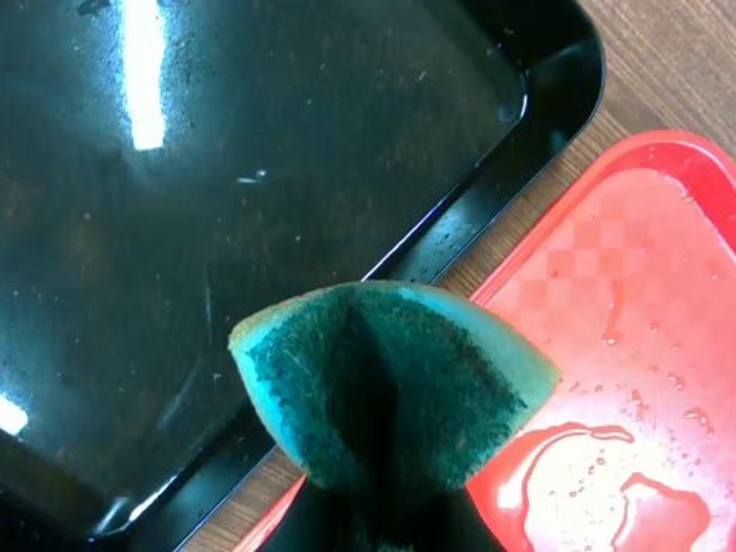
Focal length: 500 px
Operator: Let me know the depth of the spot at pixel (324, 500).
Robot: 6.6 cm.
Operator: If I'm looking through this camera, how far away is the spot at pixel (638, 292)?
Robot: 22.0 cm.
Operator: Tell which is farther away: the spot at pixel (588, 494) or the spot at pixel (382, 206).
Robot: The spot at pixel (588, 494).
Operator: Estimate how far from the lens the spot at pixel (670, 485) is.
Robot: 23.9 cm.
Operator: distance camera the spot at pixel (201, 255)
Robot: 18.7 cm.
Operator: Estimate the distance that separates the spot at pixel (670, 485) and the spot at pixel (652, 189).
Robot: 14.7 cm.
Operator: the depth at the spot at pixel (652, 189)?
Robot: 21.4 cm.
